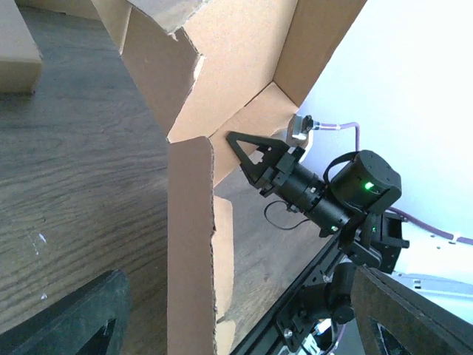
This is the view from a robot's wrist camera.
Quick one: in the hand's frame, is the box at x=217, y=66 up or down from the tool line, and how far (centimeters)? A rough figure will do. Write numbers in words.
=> Up: five centimetres
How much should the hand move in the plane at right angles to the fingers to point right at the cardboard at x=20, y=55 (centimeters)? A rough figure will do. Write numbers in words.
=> Left: twenty-five centimetres and up: six centimetres
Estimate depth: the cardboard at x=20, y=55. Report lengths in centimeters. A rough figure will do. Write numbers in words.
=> Thirty-three centimetres
